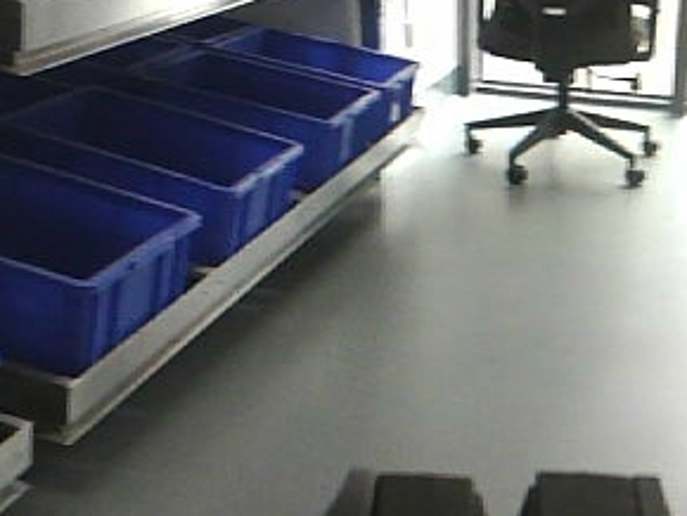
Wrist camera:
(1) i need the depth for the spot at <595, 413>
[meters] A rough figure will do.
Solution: Depth: 2.09 meters.
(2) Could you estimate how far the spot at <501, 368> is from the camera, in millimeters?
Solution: It's roughly 2273 millimeters from the lens.
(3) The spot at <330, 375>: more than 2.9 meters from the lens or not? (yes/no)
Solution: No
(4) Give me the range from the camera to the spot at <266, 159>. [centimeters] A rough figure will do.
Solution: The depth is 240 centimeters.
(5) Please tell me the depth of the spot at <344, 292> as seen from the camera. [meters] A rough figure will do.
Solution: Looks like 2.67 meters.
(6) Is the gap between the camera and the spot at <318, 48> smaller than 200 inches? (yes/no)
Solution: Yes
